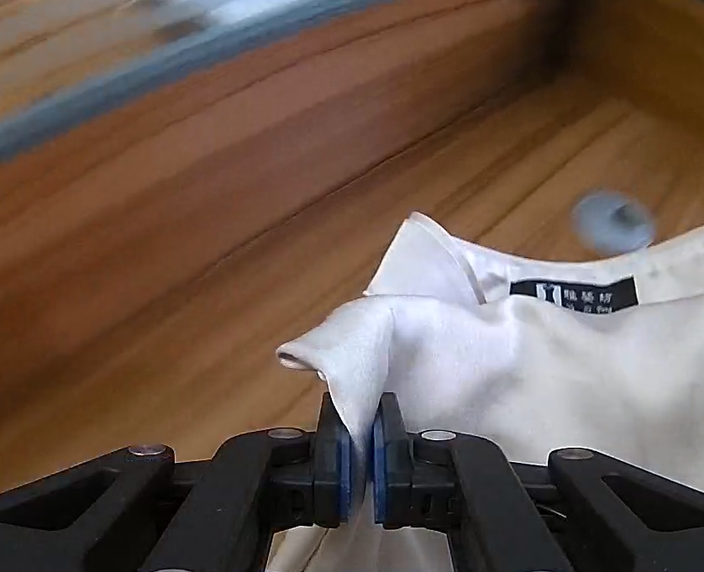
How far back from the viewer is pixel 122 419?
0.29 metres

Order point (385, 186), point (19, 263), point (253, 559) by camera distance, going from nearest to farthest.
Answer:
point (253, 559), point (19, 263), point (385, 186)

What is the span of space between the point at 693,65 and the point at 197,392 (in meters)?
0.47

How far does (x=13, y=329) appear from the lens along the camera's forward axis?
269 mm

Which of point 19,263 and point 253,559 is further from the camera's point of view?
point 19,263

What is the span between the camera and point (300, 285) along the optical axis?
0.33 metres

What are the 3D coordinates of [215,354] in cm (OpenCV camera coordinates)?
(-6.9, 3.5, 31.2)

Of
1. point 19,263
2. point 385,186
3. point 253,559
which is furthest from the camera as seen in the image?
point 385,186

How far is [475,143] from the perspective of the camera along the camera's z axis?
42.1 centimetres

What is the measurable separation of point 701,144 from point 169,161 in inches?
16.30

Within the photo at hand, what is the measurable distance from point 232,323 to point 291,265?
1.83 inches

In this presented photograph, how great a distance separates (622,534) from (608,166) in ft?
1.30

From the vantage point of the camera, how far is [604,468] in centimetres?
8.7

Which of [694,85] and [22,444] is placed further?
[694,85]

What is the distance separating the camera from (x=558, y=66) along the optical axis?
0.52m

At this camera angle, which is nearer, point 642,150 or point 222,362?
point 222,362

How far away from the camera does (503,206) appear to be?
0.38 metres

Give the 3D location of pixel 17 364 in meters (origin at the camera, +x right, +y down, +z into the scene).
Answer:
(-0.165, 0.041, 0.278)

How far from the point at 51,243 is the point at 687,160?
439 millimetres

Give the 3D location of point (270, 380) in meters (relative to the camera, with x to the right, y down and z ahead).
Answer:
(-0.040, 0.047, 0.304)

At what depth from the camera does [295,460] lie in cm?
10.1

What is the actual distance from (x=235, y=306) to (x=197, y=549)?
265 mm

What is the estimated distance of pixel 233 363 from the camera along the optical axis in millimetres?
309
